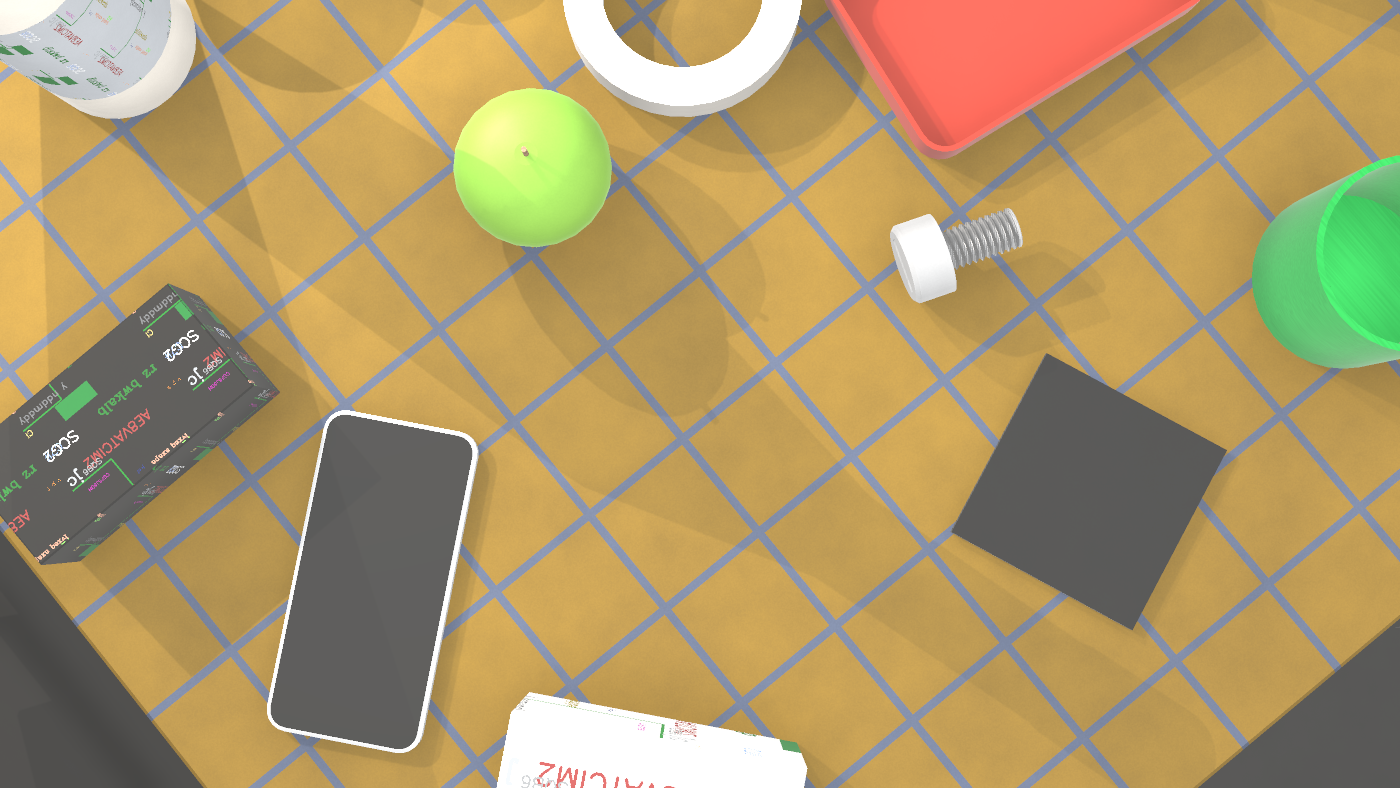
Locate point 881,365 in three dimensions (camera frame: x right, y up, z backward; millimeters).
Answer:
(86, 13, -836)

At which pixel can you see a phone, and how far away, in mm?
[373,582], 822 mm

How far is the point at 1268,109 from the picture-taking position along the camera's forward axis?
2.768 ft

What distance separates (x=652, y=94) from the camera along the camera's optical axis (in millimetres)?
820

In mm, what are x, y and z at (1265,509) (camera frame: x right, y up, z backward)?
(266, -54, -832)

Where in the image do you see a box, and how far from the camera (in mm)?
(124, 425), 784 mm

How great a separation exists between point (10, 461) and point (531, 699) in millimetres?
254

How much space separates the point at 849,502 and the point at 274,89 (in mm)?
337

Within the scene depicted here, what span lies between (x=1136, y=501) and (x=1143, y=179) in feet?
0.50

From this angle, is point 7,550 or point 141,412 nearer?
point 141,412

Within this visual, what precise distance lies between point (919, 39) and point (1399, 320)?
0.861ft

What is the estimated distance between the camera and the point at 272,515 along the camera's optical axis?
0.83m

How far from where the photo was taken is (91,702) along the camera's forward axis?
0.86 m

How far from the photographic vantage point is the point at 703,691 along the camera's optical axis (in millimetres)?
827

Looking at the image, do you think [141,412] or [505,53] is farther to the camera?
[505,53]

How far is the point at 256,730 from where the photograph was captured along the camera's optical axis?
82.6cm

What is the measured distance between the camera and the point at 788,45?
32.61 inches

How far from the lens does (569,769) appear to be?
74.4cm

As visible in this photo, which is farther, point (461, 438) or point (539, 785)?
point (461, 438)
